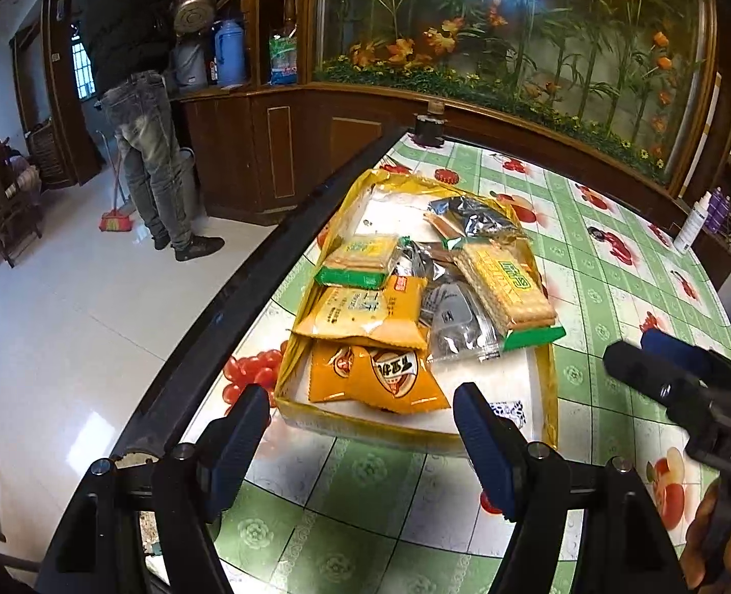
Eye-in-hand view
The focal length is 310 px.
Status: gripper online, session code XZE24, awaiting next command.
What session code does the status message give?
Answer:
The session code is XZE24.
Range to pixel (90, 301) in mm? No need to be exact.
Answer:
Depth: 1209 mm.
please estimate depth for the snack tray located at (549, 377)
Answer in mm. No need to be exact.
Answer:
198 mm from the camera.
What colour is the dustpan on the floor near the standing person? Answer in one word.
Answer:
Red
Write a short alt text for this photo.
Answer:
A box of wrapped snacks sits on a patterned tablecloth in front of a gripper, with a person standing in the background.
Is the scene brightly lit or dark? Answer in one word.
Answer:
Bright
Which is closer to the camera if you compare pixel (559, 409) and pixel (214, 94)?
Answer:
Pixel (559, 409) is closer.
